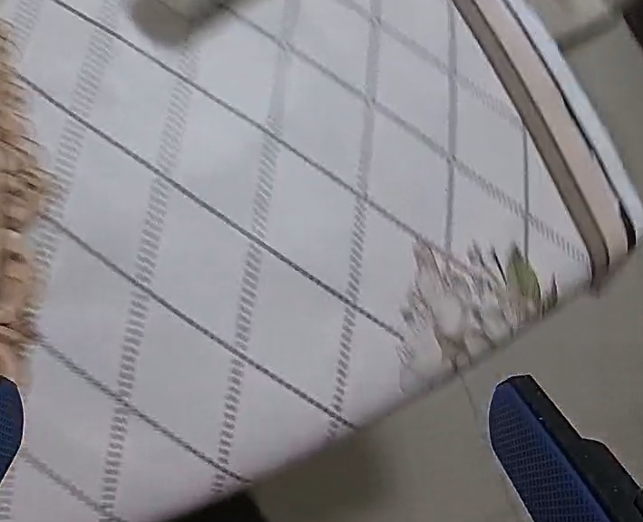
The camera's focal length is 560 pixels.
Query: farther from camera: the spot at (632, 99) or the spot at (309, 91)?
Result: The spot at (632, 99)
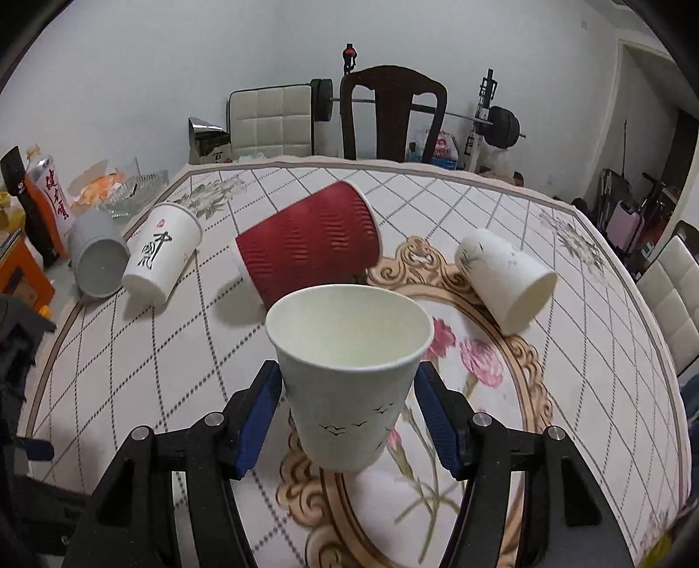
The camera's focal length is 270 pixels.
Query: farther from camera: the spot at (215, 230) or the spot at (243, 403)?
Result: The spot at (215, 230)
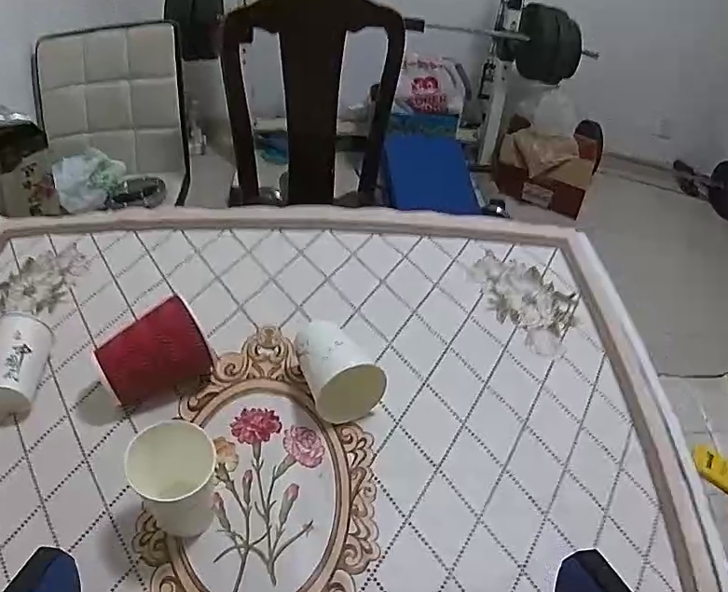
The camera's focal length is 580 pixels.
Query: farther from camera: the spot at (483, 580) or the spot at (336, 53)?
Result: The spot at (336, 53)
